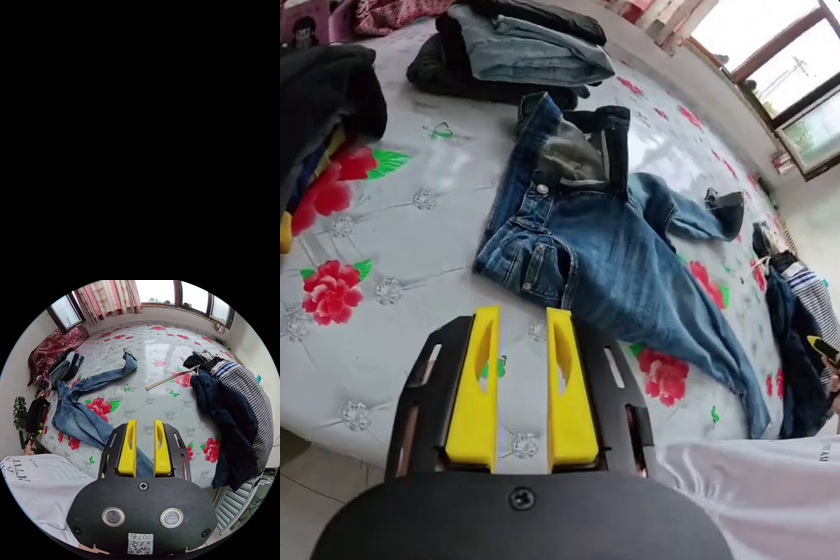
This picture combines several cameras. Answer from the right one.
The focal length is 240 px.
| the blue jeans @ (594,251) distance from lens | 16.7 inches |
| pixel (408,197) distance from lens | 13.9 inches |
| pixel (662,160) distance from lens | 33.8 inches |
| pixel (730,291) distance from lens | 29.4 inches |
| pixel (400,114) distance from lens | 16.0 inches |
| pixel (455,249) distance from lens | 14.3 inches |
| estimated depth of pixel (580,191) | 18.4 inches |
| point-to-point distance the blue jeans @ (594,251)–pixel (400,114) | 20.6 inches |
